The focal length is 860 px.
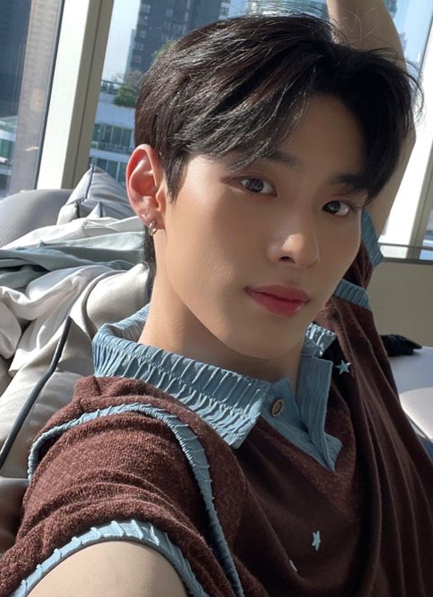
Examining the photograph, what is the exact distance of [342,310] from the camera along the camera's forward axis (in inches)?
49.2

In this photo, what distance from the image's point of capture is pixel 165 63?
3.26 ft

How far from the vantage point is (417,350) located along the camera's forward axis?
102 inches

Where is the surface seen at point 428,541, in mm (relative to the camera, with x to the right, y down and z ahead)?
(262, 299, 1070)

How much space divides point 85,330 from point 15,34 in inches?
86.8

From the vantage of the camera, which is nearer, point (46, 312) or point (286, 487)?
point (286, 487)

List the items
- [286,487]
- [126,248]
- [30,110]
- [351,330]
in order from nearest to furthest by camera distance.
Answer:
[286,487] < [351,330] < [126,248] < [30,110]

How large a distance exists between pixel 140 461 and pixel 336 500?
30cm

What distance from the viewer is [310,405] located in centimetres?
101

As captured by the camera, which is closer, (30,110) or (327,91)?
(327,91)

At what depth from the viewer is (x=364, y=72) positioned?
969mm

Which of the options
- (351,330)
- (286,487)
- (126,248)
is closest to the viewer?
(286,487)

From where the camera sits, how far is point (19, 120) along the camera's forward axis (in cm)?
328

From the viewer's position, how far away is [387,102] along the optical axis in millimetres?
988

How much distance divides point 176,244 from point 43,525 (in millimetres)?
375

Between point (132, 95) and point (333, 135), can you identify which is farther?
point (132, 95)

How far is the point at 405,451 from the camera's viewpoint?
1148mm

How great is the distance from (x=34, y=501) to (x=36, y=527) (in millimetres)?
63

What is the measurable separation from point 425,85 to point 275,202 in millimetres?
3548

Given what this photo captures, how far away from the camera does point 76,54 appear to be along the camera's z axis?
10.7 ft

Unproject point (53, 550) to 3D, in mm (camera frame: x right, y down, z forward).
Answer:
(-120, 186, 655)

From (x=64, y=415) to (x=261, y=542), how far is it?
222mm

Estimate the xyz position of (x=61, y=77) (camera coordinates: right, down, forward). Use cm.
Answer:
(-60, -86, 331)
